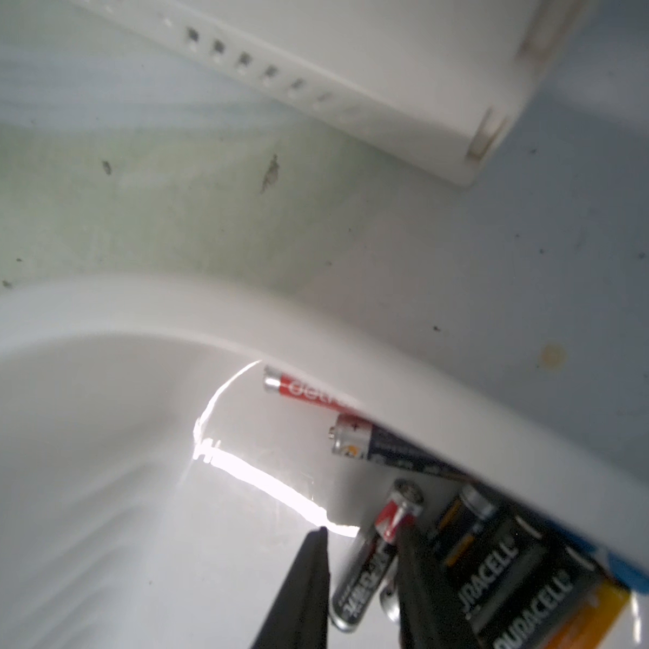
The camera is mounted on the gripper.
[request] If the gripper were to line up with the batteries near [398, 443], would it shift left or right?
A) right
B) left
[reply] A
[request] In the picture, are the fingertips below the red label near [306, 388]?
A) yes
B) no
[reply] A
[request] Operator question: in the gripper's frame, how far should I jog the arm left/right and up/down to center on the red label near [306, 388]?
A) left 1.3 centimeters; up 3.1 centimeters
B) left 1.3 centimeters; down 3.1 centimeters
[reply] A
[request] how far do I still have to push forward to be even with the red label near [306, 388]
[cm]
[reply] 2.0 centimeters
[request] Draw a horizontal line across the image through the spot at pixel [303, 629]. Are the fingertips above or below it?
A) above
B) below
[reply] A
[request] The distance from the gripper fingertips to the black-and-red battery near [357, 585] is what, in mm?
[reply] 17 millimeters
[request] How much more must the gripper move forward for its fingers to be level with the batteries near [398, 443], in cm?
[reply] 1.1 centimeters
